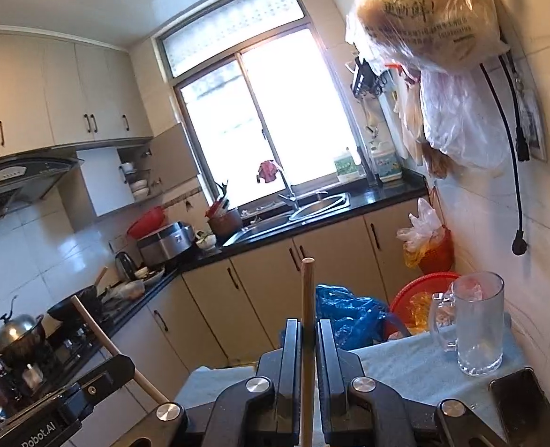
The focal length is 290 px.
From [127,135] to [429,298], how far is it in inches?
77.86

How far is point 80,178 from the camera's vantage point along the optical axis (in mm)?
1394

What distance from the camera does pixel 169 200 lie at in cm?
214.7

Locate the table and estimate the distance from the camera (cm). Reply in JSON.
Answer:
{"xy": [407, 370], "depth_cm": 40.1}

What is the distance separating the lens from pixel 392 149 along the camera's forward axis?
156.6cm

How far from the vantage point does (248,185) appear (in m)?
2.099

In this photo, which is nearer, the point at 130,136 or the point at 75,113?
the point at 75,113

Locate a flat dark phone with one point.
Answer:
[526,417]

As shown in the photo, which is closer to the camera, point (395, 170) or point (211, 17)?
point (395, 170)

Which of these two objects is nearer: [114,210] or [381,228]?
[381,228]

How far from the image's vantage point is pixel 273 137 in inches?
77.24

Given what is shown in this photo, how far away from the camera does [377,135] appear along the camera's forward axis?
1.583m

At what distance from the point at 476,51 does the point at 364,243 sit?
113.2 centimetres

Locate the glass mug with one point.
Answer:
(478,323)

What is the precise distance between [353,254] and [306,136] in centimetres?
93.8

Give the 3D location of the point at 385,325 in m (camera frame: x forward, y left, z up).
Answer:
(0.724, -0.306, -0.282)

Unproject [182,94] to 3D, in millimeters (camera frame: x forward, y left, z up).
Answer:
(2043, 748, 1032)

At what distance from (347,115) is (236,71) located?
88.5 centimetres

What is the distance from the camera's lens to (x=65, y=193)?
1.455 m

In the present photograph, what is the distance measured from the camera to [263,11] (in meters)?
1.755
